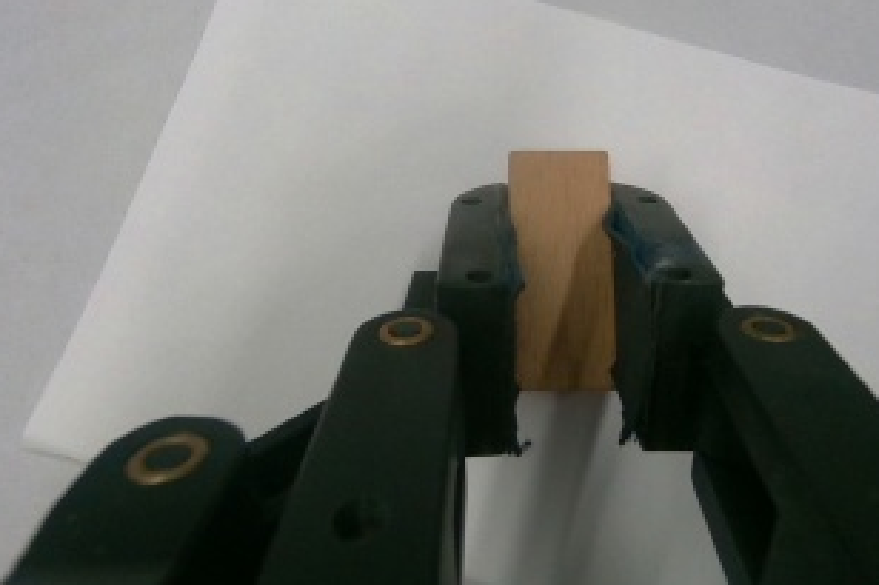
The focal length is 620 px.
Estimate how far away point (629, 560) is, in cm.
10.4
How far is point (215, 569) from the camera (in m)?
0.055
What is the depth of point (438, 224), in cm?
11.5
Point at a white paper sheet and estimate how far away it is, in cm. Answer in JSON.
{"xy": [346, 152], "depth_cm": 11.7}
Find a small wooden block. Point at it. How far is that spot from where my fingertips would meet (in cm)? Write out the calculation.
Where the fingertips would meet: pixel (550, 253), depth ≈ 10.8 cm
Small wooden block: pixel (560, 269), depth ≈ 9.8 cm
Forward = object depth - fingertip depth = 9.8 - 10.8 = -1.0 cm
Right of the fingertips ≈ 0.1 cm
Down from the fingertips ≈ 0.3 cm
Distance = √(forward² + right² + down²) = √((-1.0)² + 0.1² + 0.3²) = 1.0 cm
